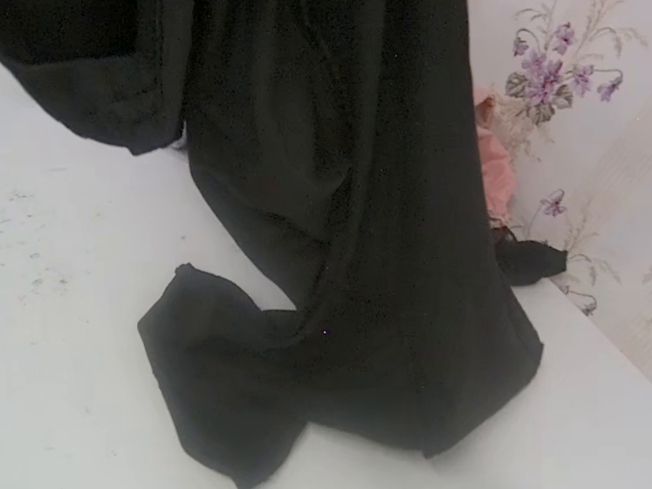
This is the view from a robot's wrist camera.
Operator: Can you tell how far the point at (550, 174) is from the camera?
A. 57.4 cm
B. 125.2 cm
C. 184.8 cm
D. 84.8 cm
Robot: A. 57.4 cm
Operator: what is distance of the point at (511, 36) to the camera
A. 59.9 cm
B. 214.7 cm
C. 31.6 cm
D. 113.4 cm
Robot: A. 59.9 cm
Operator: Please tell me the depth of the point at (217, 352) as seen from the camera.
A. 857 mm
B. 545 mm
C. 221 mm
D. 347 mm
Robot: D. 347 mm
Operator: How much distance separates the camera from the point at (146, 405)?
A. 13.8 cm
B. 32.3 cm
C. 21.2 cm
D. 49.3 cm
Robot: B. 32.3 cm
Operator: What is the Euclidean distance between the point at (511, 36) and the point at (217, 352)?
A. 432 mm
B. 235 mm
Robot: A. 432 mm
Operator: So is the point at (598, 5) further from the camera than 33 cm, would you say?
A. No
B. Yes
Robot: B. Yes
